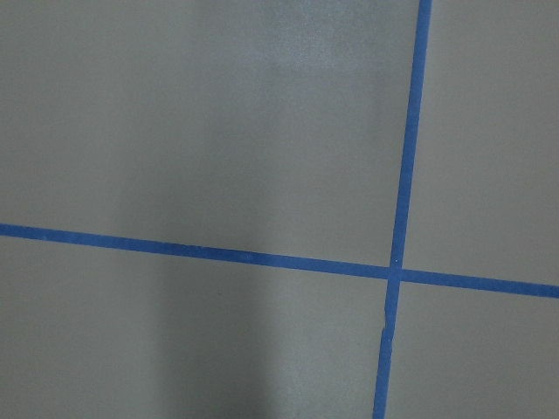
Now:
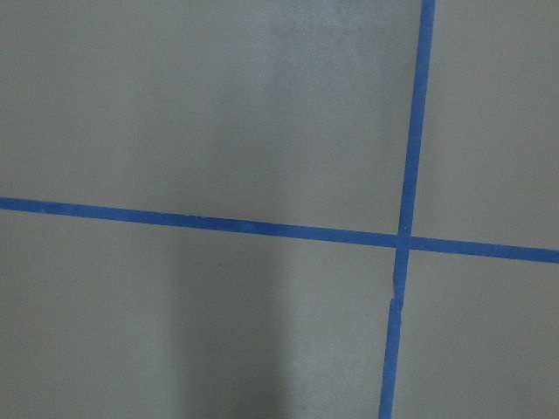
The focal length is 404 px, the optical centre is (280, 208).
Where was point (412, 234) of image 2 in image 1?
[403, 267]
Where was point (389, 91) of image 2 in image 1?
[383, 131]
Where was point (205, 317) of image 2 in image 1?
[203, 344]
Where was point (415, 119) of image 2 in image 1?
[406, 158]
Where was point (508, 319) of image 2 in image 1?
[492, 349]
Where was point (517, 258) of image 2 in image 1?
[501, 291]
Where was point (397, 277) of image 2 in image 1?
[389, 307]
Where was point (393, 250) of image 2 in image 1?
[385, 281]
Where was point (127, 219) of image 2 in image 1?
[128, 248]
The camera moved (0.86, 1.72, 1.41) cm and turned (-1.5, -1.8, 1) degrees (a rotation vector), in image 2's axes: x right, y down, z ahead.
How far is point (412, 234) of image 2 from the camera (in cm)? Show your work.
Same point in image 1: (403, 267)
Lens distortion: small
Corrected for the turn = (403, 267) rotated by (1.5, 1.8, -1) degrees = (417, 255)
Shift in y = 255 − 234 = 21 px
Pixels from centre = 255 − 208 = 47 px
Depth = (focal length × move down − pixels from centre × move ahead) / shift = (404 × 1.72 − 47 × 1.41) / 21 = (694.88 − 66.27) / 21 = 628.61 / 21 = 29.9 cm
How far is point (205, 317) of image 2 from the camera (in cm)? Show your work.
Same point in image 1: (203, 344)
Lens distortion: small
Corrected for the turn = (203, 344) rotated by (1.5, 1.8, -1) degrees = (219, 333)
Shift in y = 333 − 317 = 16 px
Pixels from centre = 333 − 208 = 125 px
Depth = (focal length × move down − pixels from centre × move ahead) / shift = (404 × 1.72 − 125 × 1.41) / 16 = (694.88 − 176.25) / 16 = 518.63 / 16 = 32.4 cm
